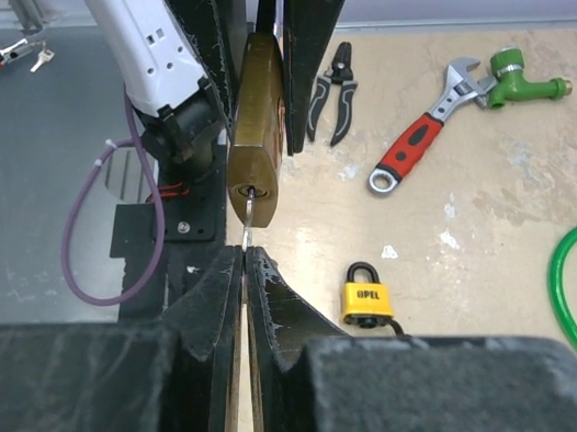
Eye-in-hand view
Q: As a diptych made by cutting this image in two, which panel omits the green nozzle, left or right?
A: left
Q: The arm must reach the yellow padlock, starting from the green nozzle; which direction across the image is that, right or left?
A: left
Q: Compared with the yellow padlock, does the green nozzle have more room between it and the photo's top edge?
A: no
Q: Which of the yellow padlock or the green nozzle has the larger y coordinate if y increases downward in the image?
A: the yellow padlock
